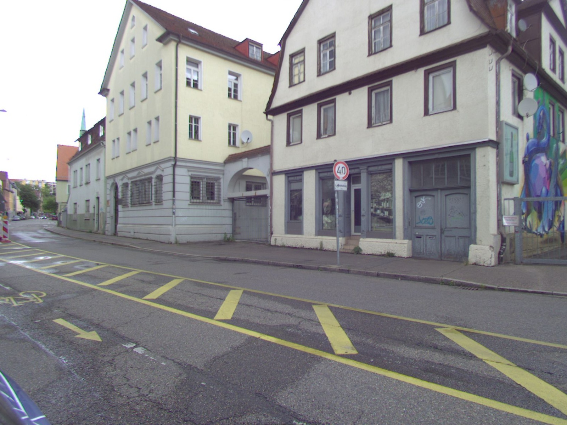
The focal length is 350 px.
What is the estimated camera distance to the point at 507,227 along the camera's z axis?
1098 centimetres

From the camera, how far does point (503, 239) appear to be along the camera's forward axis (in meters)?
10.5

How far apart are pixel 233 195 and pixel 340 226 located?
806cm

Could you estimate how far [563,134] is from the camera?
16.1 meters

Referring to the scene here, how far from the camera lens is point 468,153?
10.9 metres

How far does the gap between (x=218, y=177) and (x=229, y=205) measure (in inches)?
67.7

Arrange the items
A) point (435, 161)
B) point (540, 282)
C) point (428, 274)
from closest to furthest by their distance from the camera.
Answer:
1. point (540, 282)
2. point (428, 274)
3. point (435, 161)

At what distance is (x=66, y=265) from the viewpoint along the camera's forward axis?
11092 millimetres

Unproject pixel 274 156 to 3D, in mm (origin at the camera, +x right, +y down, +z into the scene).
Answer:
(-452, -2722, 17637)

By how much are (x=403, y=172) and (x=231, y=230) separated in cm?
1167

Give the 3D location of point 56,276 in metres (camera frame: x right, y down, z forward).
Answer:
(-5.70, 1.56, 8.98)

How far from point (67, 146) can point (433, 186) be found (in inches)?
2468

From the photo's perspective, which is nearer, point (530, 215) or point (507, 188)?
point (507, 188)

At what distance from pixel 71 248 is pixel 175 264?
9.29 m

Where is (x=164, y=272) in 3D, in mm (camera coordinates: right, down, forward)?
(-3260, 1596, 9786)

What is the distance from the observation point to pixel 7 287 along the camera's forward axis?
7.58 metres

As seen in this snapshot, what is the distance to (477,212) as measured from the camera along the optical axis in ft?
35.0

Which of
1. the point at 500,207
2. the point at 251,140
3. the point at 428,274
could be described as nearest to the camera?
the point at 428,274

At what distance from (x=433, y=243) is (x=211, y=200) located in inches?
509

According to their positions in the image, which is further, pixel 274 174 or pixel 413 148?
pixel 274 174

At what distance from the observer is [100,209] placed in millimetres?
28871

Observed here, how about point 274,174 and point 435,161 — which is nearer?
point 435,161

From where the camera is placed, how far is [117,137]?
25472mm
